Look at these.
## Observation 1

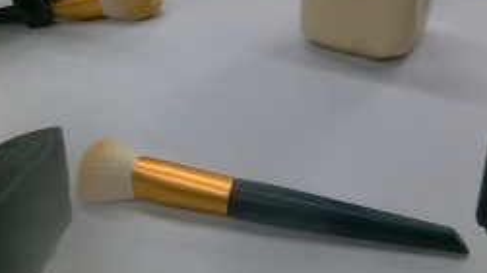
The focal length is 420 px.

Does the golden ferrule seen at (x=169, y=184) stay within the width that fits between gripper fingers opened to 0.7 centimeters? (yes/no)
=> No.
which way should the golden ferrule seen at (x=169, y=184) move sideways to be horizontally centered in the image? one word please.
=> Right.
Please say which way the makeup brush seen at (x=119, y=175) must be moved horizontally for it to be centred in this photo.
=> Right.
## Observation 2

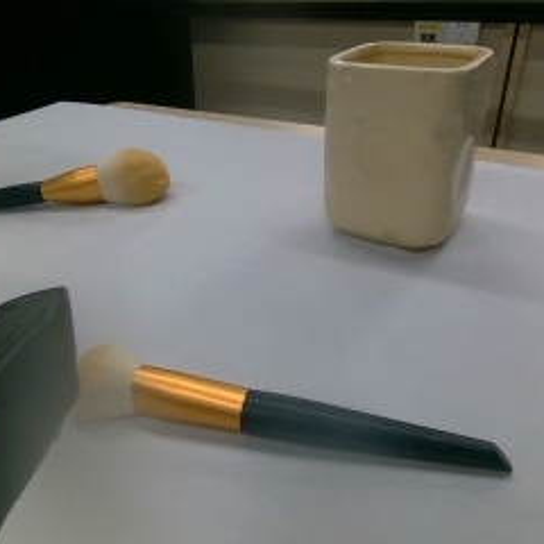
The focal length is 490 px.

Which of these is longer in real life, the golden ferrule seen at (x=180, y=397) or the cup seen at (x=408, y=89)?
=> The cup.
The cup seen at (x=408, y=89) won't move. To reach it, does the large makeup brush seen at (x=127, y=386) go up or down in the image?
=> Up.
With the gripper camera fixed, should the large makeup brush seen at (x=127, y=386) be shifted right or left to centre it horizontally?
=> Right.
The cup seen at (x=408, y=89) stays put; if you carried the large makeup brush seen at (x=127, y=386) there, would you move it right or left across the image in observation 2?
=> Right.
